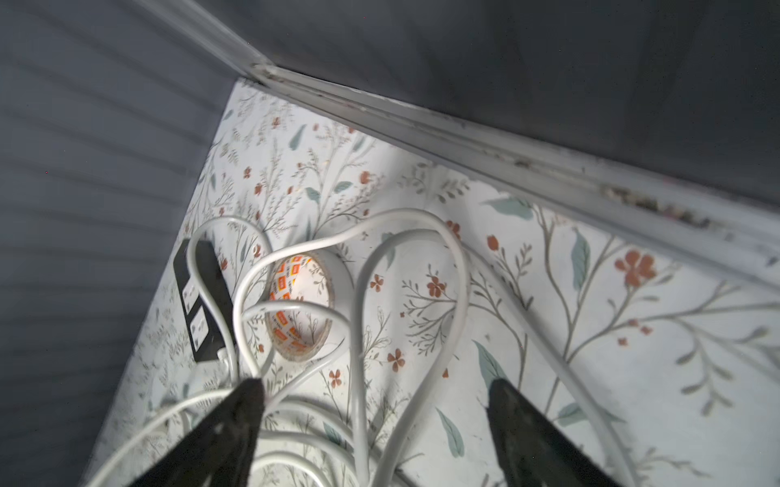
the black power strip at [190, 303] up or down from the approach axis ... down
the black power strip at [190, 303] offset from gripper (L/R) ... 9.1 inches to the left
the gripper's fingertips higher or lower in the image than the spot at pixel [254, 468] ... higher
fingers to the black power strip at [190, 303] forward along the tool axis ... 7.9 inches
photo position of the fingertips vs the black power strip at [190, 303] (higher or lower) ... lower
